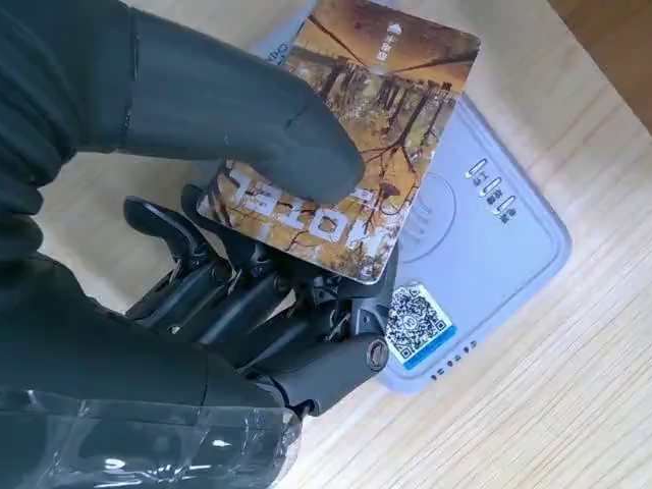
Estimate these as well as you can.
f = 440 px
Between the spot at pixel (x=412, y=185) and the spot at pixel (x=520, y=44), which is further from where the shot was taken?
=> the spot at pixel (x=520, y=44)
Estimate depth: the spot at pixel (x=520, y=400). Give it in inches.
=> 7.1 inches
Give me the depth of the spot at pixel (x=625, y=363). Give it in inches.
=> 7.2 inches
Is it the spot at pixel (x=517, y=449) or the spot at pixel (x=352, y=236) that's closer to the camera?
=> the spot at pixel (x=352, y=236)
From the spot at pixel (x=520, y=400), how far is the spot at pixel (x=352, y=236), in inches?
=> 4.6 inches
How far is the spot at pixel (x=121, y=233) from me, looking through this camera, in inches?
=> 6.7 inches
